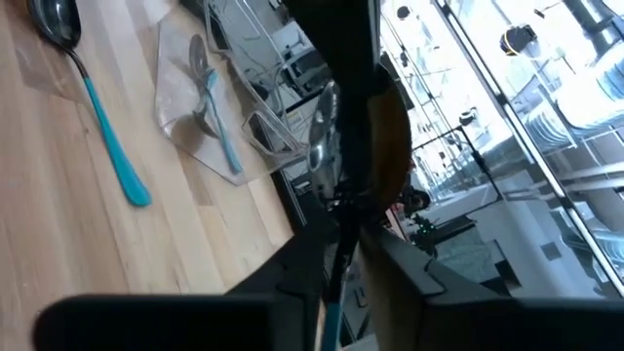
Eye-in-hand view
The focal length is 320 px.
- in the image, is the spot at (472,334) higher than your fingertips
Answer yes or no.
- No.
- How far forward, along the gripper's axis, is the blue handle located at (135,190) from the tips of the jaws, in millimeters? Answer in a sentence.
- Along the gripper's pointing direction, the blue handle located at (135,190) lies ahead of the fingertips by 133 millimeters.
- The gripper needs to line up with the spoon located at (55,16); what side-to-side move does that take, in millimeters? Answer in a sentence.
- The TCP must translate sideways to align with the spoon located at (55,16), by 205 millimeters to the left.
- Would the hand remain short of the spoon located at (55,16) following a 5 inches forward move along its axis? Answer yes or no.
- yes
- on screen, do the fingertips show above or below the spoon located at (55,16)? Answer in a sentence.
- The fingertips appear below the spoon located at (55,16) in the picture.
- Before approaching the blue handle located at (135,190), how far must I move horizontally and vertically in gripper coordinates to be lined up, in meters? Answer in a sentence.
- To line the gripper up with the blue handle located at (135,190) in its own frame, it should move 0.150 meters to the left and 0.041 meters down.
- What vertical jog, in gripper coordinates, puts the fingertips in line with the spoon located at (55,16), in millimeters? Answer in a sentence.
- In the tool frame, the vertical correction needed to align with the spoon located at (55,16) is 86 millimeters up.
